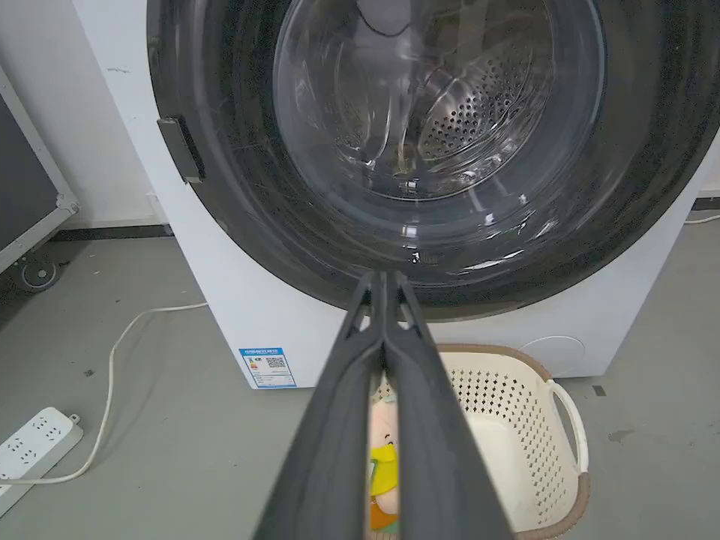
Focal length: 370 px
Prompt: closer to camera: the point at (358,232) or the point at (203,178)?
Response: The closer one is the point at (203,178).

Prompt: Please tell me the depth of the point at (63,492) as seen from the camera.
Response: About 23.5 inches.

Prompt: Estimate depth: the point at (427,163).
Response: Its depth is about 16.5 inches.

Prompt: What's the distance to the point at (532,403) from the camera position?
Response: Its depth is about 19.7 inches.

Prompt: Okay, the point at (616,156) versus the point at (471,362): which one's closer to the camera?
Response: The point at (616,156) is closer to the camera.

